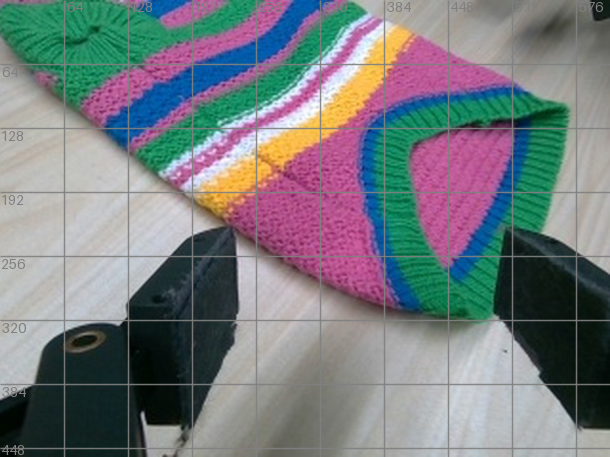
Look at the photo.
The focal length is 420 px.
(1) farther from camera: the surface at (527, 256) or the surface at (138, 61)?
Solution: The surface at (138, 61).
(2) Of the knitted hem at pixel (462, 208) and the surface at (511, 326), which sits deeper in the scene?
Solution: The knitted hem at pixel (462, 208).
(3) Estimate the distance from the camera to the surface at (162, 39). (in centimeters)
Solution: 19.2 centimetres.
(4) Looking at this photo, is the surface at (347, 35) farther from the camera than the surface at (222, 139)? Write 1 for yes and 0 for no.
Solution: 1
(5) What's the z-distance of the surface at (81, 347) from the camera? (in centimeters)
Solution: 6.7 centimetres.
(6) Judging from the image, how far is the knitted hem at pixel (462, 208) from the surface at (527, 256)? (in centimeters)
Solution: 9.3 centimetres.
